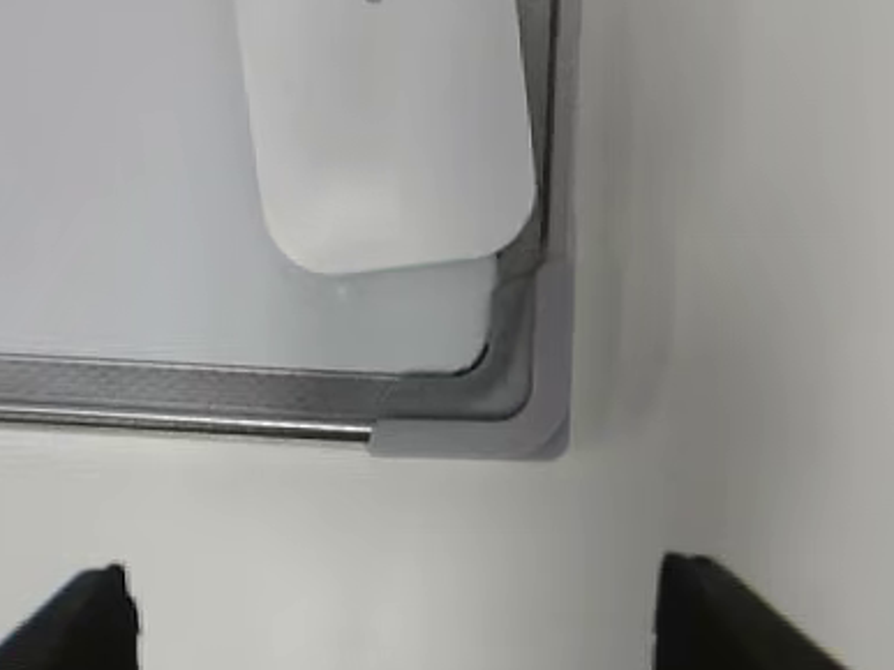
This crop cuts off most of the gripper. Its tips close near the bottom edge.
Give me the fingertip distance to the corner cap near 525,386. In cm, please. 15.6
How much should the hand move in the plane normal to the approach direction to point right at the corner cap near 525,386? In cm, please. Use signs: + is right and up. (3.5, -3.6)
